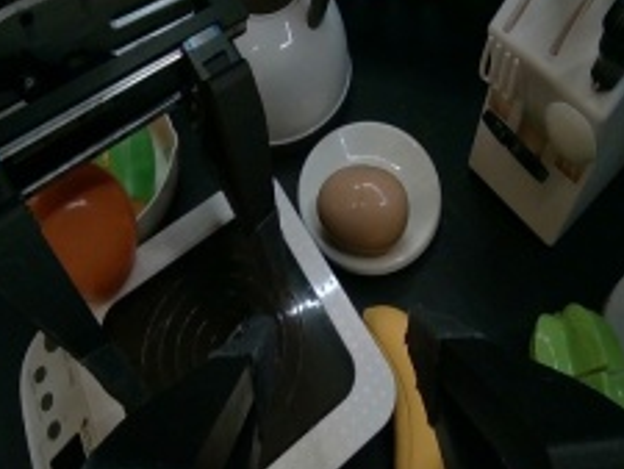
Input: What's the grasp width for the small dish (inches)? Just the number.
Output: 3.4
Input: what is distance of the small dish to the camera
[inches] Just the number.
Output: 10.8
